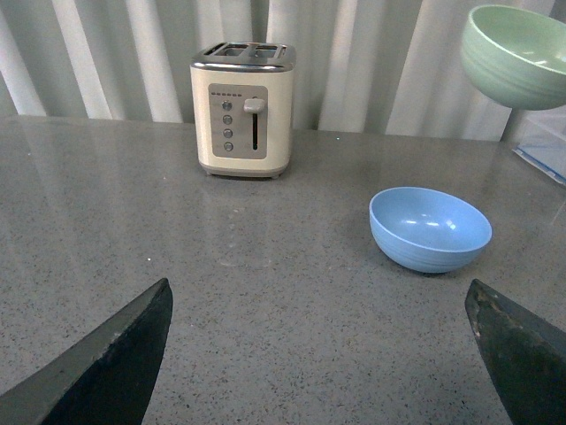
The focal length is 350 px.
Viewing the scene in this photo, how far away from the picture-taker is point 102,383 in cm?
6.7

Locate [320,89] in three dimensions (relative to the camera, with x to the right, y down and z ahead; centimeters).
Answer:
(8.2, -27.7, 76.4)

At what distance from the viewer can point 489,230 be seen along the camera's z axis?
372 millimetres

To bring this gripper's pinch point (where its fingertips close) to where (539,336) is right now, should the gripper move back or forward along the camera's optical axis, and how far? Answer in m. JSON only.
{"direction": "back", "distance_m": 0.026}

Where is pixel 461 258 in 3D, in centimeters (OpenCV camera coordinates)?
(17.9, 4.0, 35.2)

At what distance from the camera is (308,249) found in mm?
428

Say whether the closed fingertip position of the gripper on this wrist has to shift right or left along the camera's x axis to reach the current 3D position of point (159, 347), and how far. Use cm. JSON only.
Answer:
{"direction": "left", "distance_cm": 4.1}

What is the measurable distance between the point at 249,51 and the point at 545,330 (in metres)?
0.59

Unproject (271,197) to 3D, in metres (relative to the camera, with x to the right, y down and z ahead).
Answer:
(-0.016, -0.031, 0.538)

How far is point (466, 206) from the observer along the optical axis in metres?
0.42

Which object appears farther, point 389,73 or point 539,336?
point 389,73

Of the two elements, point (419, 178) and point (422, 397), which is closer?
point (422, 397)

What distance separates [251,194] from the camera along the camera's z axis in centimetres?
54.1

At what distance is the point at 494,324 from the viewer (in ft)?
0.29

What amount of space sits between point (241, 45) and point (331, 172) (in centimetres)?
28.5

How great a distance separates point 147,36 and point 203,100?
324 millimetres

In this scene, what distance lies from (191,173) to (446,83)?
0.56 m

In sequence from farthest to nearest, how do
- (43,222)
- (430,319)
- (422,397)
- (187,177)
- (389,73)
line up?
(389,73), (187,177), (43,222), (430,319), (422,397)

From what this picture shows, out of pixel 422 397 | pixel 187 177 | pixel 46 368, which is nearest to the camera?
pixel 46 368

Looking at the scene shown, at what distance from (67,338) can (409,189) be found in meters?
0.41

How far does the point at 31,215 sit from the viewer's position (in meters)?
0.47

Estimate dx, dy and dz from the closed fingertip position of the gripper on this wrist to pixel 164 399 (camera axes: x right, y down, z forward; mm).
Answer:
(-98, 115, 161)

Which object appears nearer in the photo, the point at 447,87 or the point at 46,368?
the point at 46,368

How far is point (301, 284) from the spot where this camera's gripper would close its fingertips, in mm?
277

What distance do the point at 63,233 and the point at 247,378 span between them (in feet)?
1.03

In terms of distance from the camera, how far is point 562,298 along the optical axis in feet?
1.20

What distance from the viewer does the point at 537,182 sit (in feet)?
2.02
